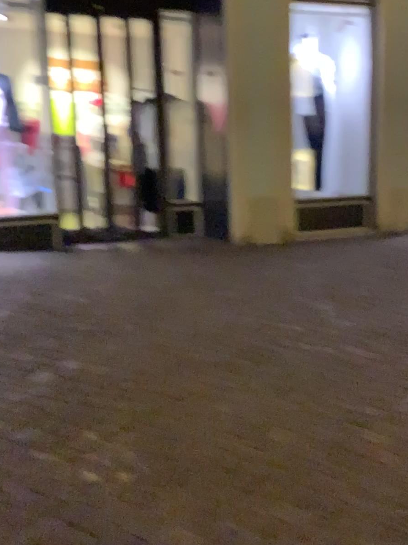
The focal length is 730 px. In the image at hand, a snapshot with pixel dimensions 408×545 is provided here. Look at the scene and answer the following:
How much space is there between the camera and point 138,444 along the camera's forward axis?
274 cm

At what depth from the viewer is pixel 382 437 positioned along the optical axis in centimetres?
283

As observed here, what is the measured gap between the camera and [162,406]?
3071 mm

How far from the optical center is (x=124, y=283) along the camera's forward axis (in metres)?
4.91

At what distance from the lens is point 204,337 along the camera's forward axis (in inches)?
154

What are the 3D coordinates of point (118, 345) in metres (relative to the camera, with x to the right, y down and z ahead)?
(-0.43, 0.37, 3.76)

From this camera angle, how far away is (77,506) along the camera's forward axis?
2338 millimetres

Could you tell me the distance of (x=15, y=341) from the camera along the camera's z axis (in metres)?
3.73

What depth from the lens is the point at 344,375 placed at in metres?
3.43

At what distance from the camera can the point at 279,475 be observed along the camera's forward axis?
255 centimetres
